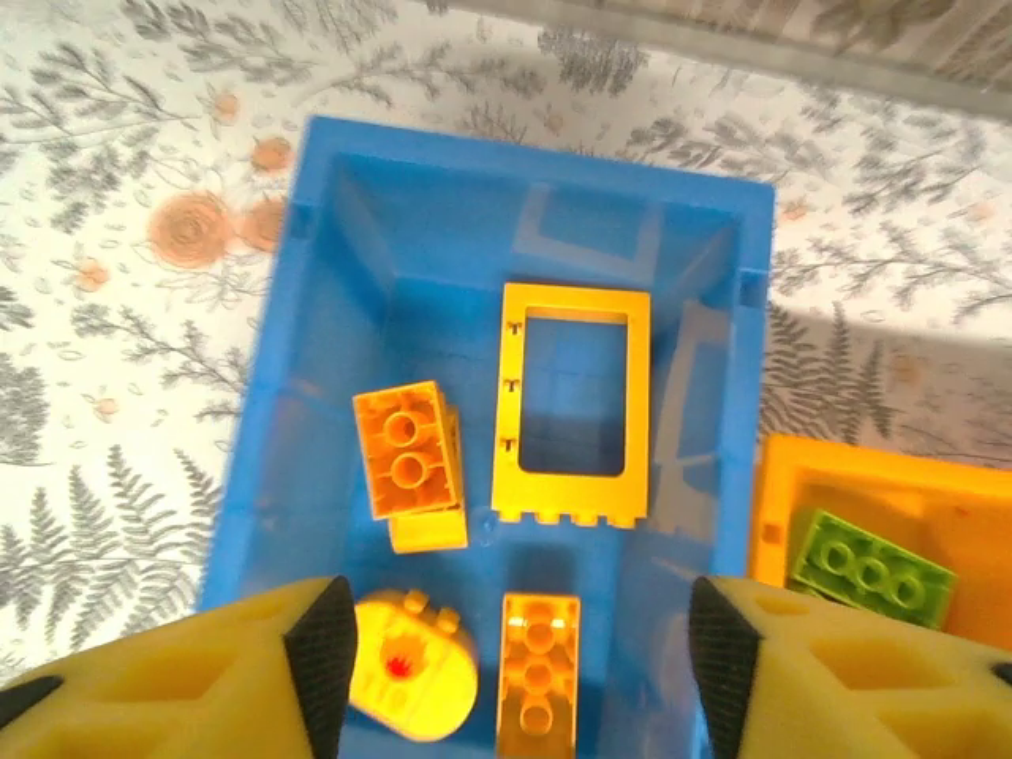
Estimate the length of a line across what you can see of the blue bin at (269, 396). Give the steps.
True span ≈ 15.0 cm
Edge pixels: (241, 423), (752, 501)
Span in pixels = √((752 − 241)² + (501 − 423)²) = 517 px
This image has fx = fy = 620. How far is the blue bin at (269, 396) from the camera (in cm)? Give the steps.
Depth = focal length × true span / span in pixels = 620 × 15.0 / 517 = 18.0 cm
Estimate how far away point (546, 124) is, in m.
0.321
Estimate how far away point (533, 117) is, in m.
0.321
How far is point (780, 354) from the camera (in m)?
0.302
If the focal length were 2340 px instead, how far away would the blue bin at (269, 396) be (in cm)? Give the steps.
Depth = focal length × true span / span in pixels = 2340 × 15.0 / 517 = 67.9 cm
